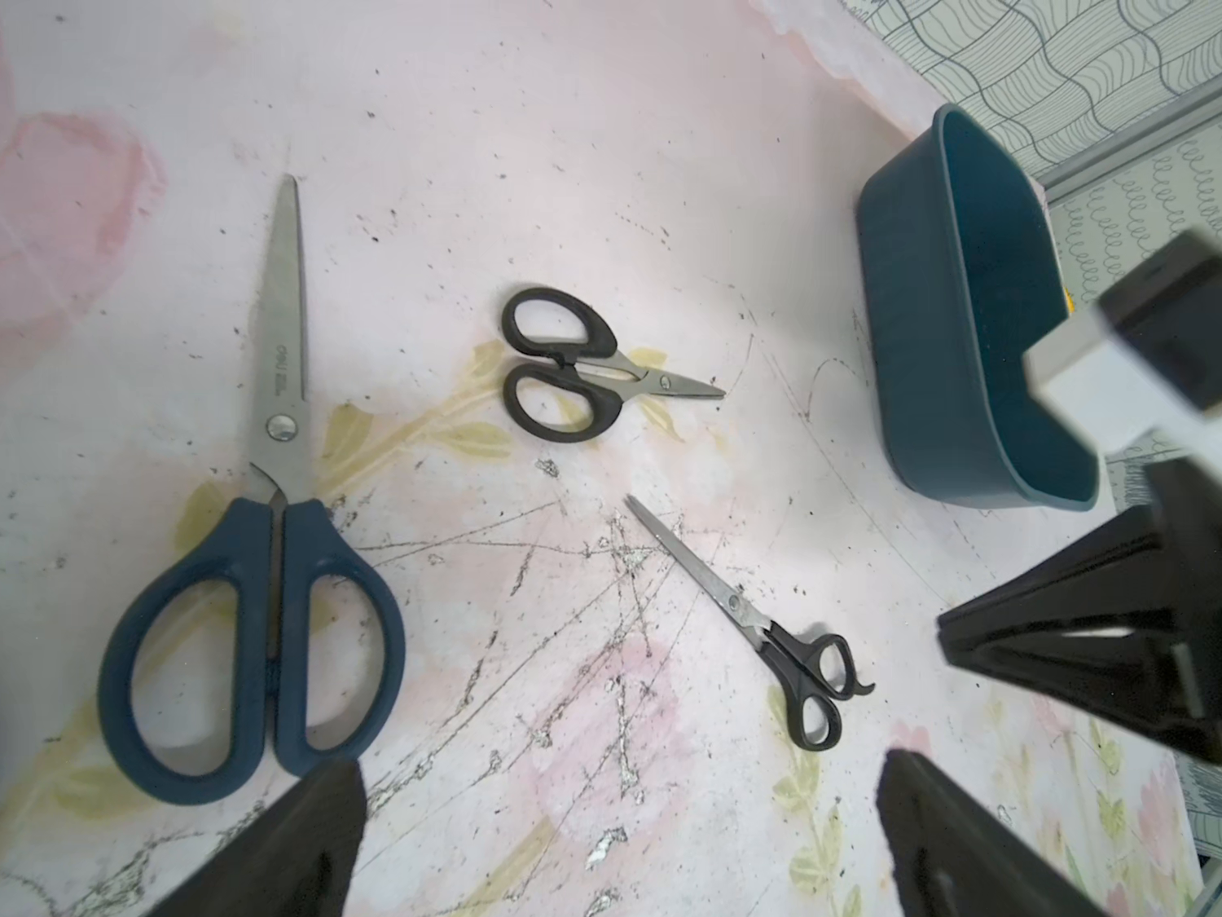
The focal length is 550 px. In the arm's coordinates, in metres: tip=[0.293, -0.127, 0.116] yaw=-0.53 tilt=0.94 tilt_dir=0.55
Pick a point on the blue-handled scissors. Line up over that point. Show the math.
Blue-handled scissors: at (275, 509)
Where the gripper would land: (452, 734)
Error right in the picture ~ -0.058 m
Error up in the picture ~ 0.059 m
Picture right, in the arm's axes = (cos(yaw), sin(yaw)) = (cos(-0.53), sin(-0.53)) = (0.863, -0.506)
Picture up, in the arm's axes = (-sin(yaw), cos(yaw)) = (0.506, 0.863)
Move = error right * picture right + error up * picture up = -0.058 * (0.863, -0.506) + 0.059 * (0.506, 0.863) = (-0.020, 0.080) m
Target = tip + move = (0.293, -0.127) + (-0.020, 0.080) = (0.273, -0.047) m
Distance to move = sqrt((-0.020)**2 + 0.080**2) = 0.082 m
Lined up to begin with (within 0.02 m)? 0.082 >= 0.02, so no
